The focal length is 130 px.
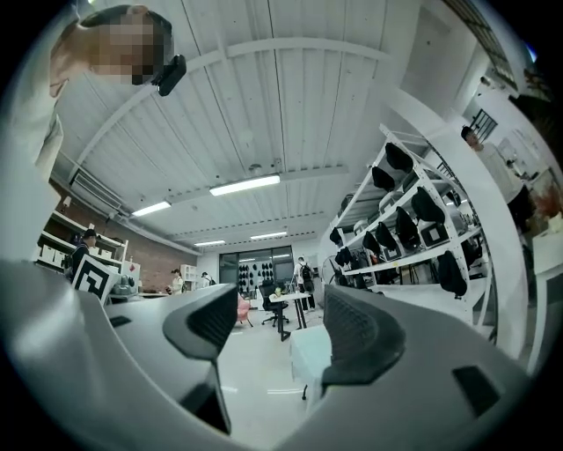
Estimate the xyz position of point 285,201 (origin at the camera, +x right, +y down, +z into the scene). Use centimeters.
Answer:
(17.6, -50.9, 334.1)

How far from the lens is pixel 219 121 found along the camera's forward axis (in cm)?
142.7

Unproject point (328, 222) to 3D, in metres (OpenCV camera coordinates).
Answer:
(1.884, 0.042, 4.822)

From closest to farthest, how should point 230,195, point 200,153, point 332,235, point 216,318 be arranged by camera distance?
point 216,318, point 200,153, point 332,235, point 230,195

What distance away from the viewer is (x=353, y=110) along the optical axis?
4.565 feet

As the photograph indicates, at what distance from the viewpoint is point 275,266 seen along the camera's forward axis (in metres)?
4.959

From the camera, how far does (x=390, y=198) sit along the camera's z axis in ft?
3.603

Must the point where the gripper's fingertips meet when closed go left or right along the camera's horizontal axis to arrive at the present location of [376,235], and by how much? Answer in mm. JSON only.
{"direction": "right", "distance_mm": 891}

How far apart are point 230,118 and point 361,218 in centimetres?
259.3

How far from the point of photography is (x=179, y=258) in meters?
4.649

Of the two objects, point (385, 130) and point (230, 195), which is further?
point (230, 195)

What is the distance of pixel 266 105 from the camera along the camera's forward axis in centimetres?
133.1

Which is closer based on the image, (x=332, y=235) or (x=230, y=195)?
(x=332, y=235)

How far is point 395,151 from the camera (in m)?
0.684

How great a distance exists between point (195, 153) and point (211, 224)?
8.620 feet

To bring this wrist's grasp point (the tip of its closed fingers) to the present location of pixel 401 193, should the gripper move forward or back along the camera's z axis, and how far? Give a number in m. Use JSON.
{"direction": "forward", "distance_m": 0.938}

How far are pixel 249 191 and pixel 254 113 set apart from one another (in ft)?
5.364

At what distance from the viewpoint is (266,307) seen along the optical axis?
2.936 m

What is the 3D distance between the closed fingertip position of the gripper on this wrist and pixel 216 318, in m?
0.052

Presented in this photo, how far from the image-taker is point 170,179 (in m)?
2.095

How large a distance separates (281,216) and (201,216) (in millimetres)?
2385

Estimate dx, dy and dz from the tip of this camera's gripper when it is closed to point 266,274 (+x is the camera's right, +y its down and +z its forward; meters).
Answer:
(-0.467, 1.975, 4.756)

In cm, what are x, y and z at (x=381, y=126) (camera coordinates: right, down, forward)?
(83.6, -77.1, 78.1)

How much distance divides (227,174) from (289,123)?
1.394 meters

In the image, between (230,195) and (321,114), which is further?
(230,195)

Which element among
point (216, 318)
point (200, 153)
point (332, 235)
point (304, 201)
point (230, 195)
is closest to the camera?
point (216, 318)

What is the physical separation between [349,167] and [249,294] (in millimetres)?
5148
